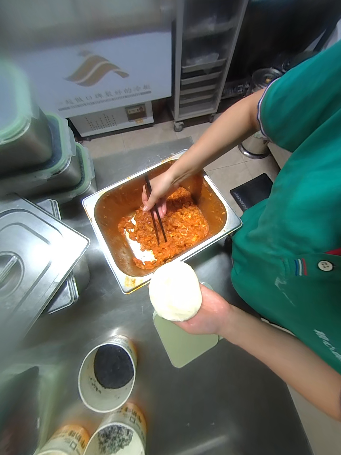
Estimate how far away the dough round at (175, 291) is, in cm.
29.9
